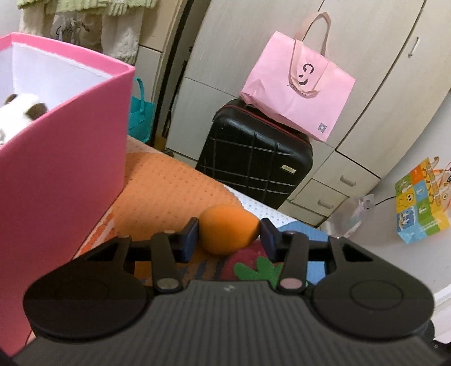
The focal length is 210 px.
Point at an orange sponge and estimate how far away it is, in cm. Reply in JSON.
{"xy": [227, 228], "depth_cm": 14.0}
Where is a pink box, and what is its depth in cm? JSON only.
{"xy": [61, 169], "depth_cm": 7.2}
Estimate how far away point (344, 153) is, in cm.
83.0
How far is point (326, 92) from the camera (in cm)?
58.4
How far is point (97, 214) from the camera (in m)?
0.13
